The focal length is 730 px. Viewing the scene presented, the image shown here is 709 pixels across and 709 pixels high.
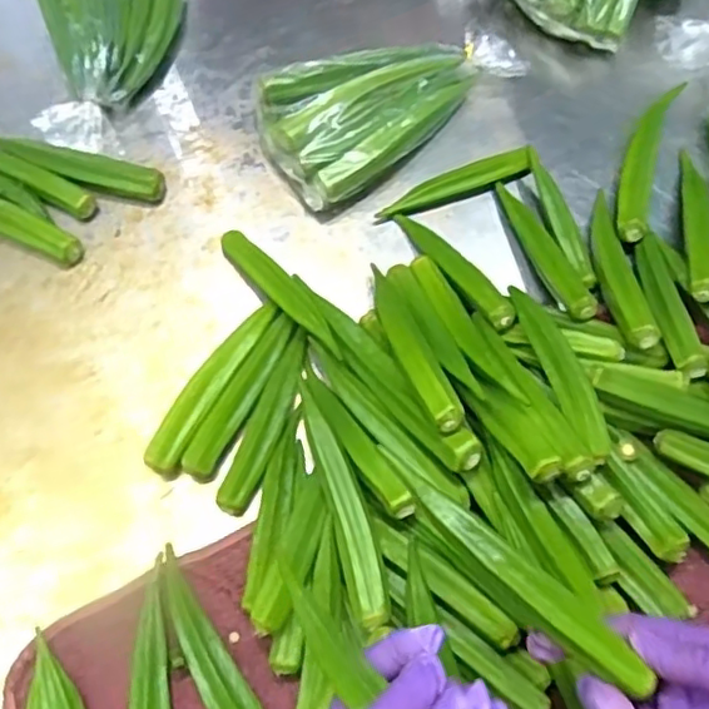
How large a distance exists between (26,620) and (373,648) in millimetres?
237

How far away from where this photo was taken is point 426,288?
0.501 meters

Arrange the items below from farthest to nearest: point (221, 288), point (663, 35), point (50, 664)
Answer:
1. point (663, 35)
2. point (221, 288)
3. point (50, 664)

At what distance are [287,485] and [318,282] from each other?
0.158 metres

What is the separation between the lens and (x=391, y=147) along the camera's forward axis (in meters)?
0.541

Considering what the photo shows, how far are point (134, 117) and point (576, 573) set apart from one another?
0.473m

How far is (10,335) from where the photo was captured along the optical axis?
0.519m

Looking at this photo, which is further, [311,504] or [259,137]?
[259,137]

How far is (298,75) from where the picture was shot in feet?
1.789

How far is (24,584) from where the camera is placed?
1.494 ft

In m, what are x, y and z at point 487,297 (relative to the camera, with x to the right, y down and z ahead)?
(0.089, -0.038, 0.489)

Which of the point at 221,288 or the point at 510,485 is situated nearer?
the point at 510,485

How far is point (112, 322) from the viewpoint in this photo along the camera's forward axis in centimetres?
51.9

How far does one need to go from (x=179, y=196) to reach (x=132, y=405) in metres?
0.170

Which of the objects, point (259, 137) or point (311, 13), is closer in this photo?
point (259, 137)

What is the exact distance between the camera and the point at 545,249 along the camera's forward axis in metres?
0.524

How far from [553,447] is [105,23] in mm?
463

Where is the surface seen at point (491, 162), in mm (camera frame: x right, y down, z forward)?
(107, -149, 568)

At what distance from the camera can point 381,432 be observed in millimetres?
454

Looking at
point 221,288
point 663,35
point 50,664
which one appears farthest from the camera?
point 663,35

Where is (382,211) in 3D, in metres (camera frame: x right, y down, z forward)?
(0.022, -0.110, 0.558)

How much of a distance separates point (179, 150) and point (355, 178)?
151 mm

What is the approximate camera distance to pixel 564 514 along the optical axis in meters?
0.434
